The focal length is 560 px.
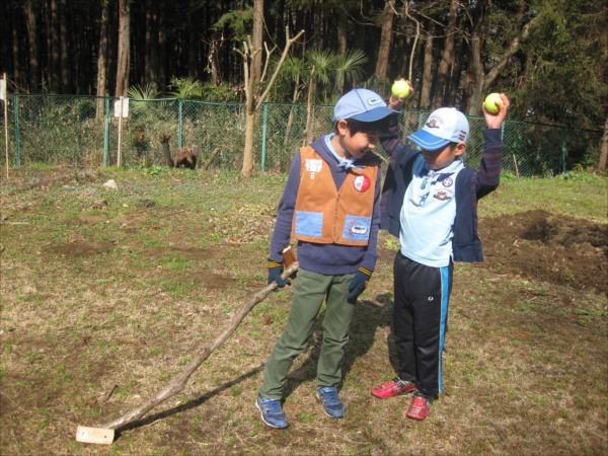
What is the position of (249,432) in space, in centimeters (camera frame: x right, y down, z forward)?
(-33, 123, 337)

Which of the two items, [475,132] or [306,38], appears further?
[306,38]

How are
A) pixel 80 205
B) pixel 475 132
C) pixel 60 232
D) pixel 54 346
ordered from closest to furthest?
pixel 54 346
pixel 60 232
pixel 80 205
pixel 475 132

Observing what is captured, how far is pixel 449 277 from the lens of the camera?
11.6 ft

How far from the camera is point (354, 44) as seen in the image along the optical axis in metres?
27.3

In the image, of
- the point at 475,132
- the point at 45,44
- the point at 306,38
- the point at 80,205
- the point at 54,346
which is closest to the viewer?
the point at 54,346

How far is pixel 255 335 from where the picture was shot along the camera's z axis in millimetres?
4645

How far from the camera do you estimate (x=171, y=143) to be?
50.2 ft

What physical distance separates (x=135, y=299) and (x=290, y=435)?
258cm

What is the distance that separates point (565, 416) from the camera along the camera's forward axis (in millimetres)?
3762

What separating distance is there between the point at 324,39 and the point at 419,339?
85.6ft

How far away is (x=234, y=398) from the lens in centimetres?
371

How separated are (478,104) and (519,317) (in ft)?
51.5

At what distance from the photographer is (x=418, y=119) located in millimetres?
15664

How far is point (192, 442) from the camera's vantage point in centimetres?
325

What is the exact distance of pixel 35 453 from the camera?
3.09 meters

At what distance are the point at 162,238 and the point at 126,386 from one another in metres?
3.99

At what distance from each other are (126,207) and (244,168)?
4.89 meters

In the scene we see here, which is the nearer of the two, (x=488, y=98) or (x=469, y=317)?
(x=488, y=98)

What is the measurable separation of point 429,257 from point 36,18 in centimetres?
3009

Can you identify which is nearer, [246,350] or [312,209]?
[312,209]

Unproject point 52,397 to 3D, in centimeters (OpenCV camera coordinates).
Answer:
(-164, 111, 364)

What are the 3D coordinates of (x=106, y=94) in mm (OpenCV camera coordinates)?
(-6788, -4589, 19234)
